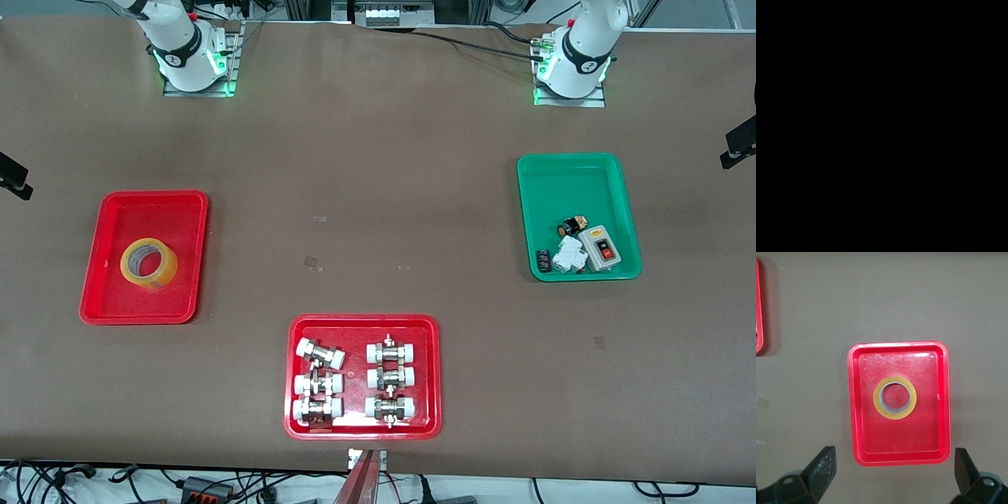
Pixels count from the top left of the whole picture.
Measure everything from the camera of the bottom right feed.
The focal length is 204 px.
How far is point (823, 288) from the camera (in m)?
0.552
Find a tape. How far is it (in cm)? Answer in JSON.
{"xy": [895, 398], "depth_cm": 57.1}
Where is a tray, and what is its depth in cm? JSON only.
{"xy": [867, 436], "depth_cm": 57.6}
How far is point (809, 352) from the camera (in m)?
0.562
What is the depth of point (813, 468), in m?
0.119
